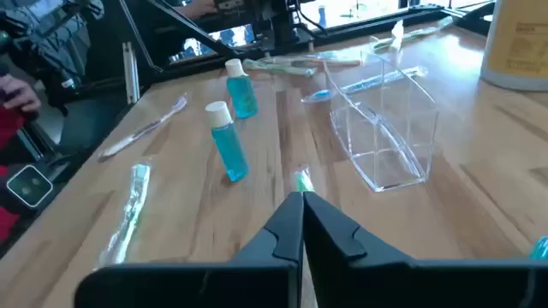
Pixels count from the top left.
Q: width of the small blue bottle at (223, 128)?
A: 2.4 cm
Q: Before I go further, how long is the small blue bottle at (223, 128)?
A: 9.0 cm
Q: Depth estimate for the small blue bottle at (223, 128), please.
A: 28.2 cm
